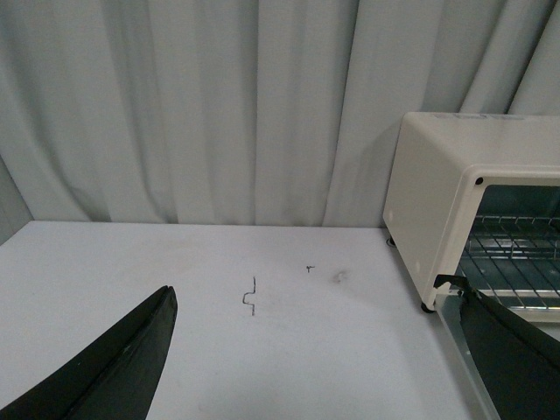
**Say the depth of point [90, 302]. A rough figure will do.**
18 inches.

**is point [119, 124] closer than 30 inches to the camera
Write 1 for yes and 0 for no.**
1

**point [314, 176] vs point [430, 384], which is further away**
Point [314, 176].

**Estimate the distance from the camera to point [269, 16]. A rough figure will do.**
16 inches.

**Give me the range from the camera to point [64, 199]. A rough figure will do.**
22 inches.

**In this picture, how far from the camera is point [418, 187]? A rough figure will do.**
17 inches.

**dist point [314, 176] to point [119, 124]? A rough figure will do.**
11 inches.

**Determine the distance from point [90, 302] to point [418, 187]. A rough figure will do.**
17 inches.

